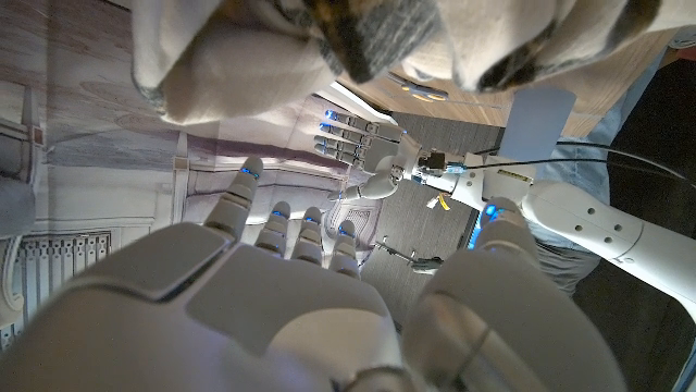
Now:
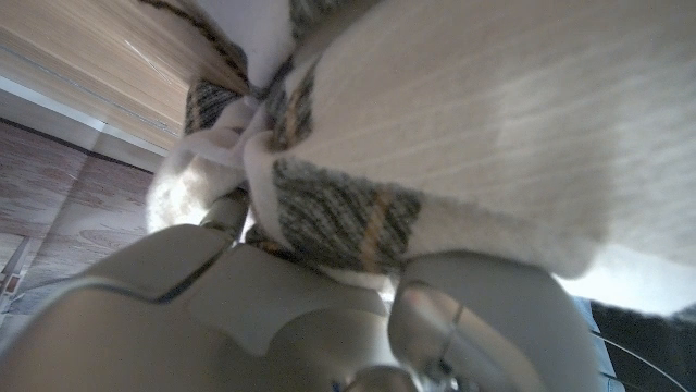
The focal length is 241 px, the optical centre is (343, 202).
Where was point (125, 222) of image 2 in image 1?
[123, 74]
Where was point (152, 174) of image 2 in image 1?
[132, 13]
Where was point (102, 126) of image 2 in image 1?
out of view
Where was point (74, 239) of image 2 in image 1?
[77, 92]
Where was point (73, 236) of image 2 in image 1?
[75, 89]
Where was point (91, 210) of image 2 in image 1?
[81, 58]
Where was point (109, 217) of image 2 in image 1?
[103, 67]
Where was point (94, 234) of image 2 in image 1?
[95, 87]
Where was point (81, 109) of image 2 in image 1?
out of view
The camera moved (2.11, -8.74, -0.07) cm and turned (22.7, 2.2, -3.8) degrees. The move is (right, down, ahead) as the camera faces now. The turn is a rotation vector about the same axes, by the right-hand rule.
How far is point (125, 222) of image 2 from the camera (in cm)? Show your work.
Same point in image 1: (123, 74)
Lens distortion: small, but non-square pixels can throw off triangulation
Estimated depth: about 44.2 cm
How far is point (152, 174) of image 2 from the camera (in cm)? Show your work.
Same point in image 1: (132, 13)
Lens distortion: small, but non-square pixels can throw off triangulation
Estimated depth: about 47.4 cm
